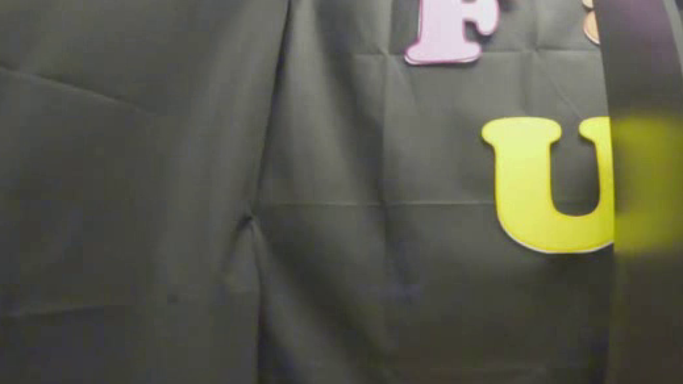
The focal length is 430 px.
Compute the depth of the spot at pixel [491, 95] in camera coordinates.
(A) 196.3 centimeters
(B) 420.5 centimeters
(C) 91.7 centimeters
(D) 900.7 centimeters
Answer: C
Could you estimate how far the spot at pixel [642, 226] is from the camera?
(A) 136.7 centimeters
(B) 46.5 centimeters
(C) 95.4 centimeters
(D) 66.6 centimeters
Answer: B
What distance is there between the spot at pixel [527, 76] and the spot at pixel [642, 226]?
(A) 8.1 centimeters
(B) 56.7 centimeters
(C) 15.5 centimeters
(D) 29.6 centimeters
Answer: B
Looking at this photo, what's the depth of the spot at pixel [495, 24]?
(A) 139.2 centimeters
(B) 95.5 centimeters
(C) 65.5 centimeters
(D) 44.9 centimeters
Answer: B
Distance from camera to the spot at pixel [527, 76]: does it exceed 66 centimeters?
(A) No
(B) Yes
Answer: B
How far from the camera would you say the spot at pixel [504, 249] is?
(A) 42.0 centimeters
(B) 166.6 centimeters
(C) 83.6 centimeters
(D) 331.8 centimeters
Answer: C
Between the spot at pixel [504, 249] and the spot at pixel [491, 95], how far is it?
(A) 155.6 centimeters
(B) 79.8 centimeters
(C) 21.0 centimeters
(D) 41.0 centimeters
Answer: D
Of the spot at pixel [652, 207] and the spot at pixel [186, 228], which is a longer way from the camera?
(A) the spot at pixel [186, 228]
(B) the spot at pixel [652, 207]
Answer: A
